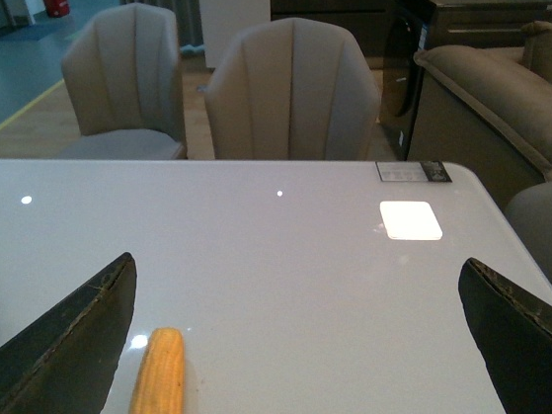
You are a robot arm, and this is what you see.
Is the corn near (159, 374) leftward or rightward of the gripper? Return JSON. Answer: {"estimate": "left"}
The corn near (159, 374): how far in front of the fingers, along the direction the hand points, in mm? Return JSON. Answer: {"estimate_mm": 157}
